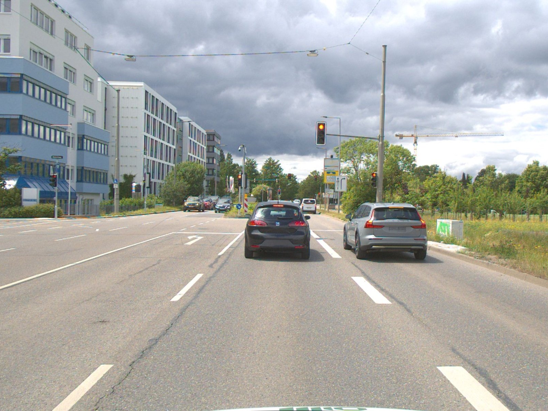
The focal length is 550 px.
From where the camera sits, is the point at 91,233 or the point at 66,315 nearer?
the point at 66,315

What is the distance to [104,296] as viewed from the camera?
8.72 m

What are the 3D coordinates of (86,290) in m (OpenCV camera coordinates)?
(-3.08, 1.34, 9.21)

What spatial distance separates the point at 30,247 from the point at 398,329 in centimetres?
1434

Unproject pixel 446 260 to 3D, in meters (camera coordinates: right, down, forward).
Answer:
(4.55, 1.39, 14.47)

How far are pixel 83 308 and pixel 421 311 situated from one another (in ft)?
15.7

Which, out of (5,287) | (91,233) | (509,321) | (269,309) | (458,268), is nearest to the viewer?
(509,321)

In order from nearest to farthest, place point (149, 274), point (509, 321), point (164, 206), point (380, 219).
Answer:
point (509, 321), point (149, 274), point (380, 219), point (164, 206)

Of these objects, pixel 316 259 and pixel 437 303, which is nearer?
pixel 437 303

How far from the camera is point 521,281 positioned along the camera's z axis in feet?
35.2

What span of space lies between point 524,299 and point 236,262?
22.7ft

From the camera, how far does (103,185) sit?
74064 millimetres

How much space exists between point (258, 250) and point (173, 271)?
2.81m

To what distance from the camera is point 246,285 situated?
10.1m

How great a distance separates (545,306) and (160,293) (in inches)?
236

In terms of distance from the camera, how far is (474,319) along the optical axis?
722cm

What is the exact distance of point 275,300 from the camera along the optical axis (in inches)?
335

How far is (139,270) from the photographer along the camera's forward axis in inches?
469

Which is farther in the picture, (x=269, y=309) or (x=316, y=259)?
(x=316, y=259)

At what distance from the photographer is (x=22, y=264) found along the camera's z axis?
12.9m

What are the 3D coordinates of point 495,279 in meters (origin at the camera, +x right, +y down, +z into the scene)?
(4.43, 1.42, 10.89)

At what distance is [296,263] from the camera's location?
13.5 m

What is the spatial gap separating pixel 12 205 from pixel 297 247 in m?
36.0
